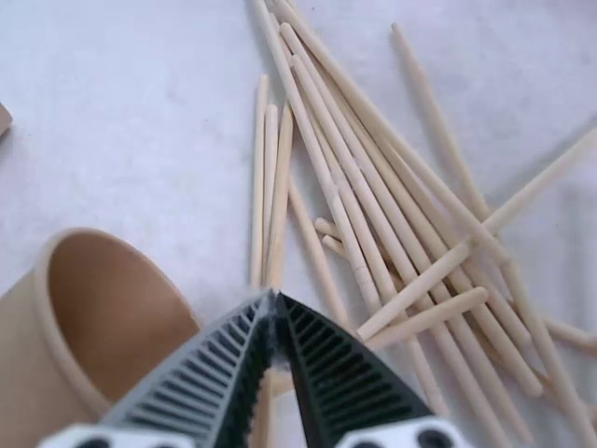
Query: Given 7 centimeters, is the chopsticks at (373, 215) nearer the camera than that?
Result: no
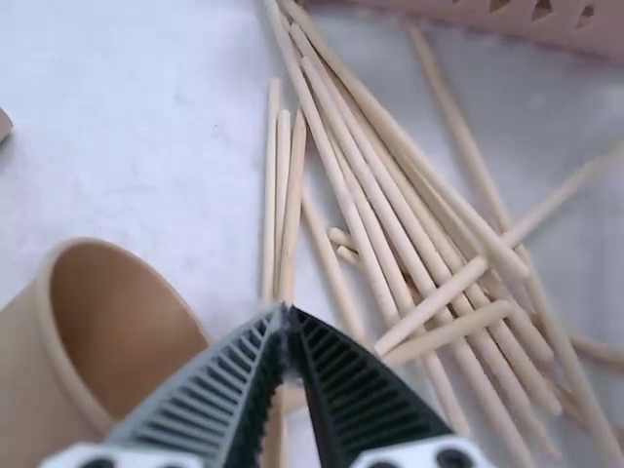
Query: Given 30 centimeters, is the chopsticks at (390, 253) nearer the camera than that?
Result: yes
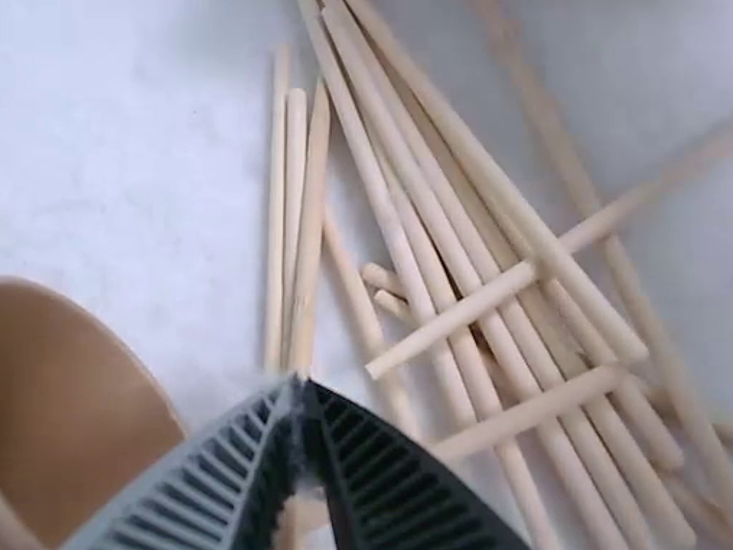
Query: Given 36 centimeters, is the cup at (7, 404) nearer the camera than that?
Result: yes
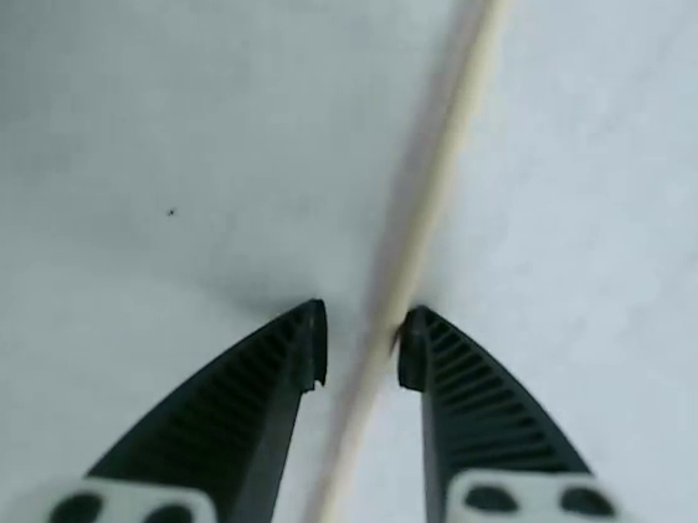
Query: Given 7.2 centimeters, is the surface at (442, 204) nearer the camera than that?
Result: no
